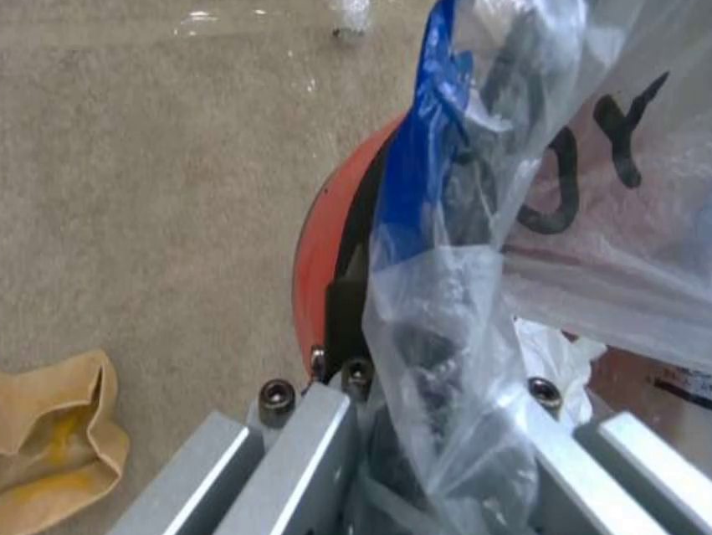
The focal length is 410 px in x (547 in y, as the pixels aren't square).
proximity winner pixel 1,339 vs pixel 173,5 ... pixel 1,339
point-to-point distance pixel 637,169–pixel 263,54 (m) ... 0.54
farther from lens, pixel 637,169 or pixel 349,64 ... pixel 349,64
